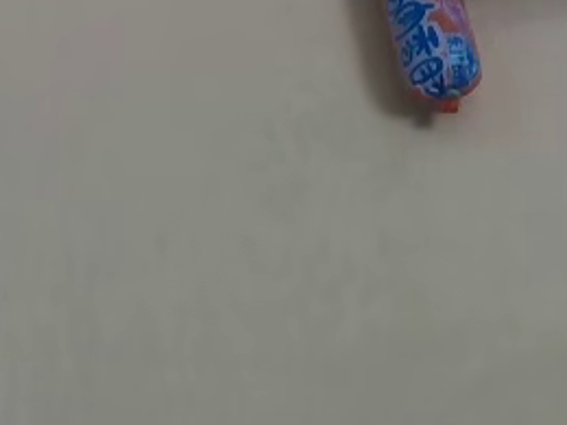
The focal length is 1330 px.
the spot at column 365, row 421 distance to camera = 40.5cm
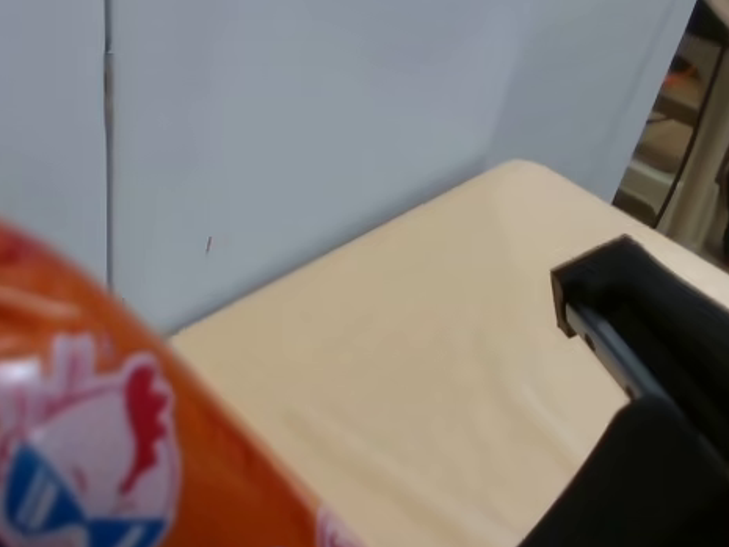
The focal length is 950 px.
the spot at column 44, row 191 distance to camera = 47.8cm
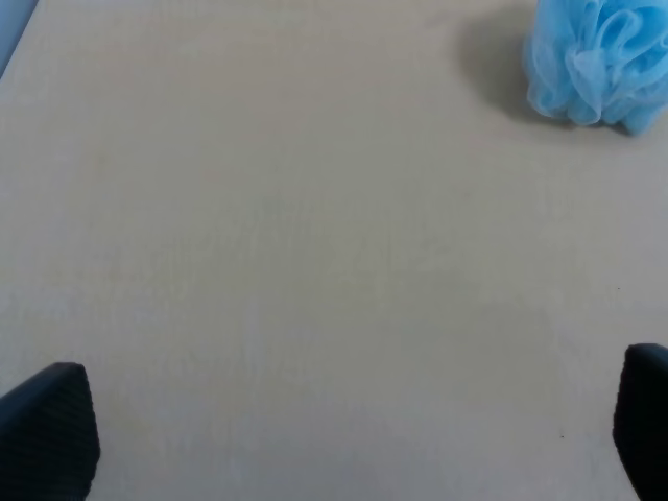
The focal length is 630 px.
the spot at column 221, row 455 distance to camera = 35.1cm
